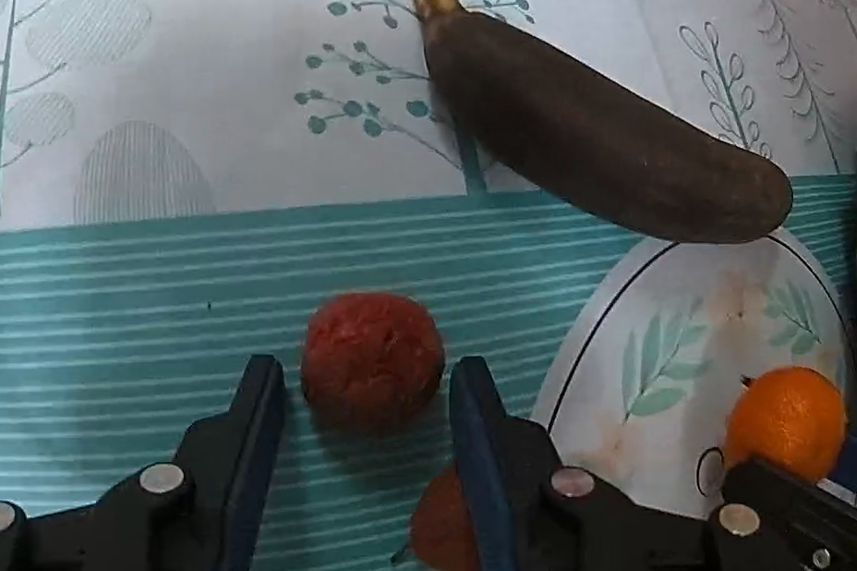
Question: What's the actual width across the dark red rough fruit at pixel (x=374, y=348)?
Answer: 0.029 meters

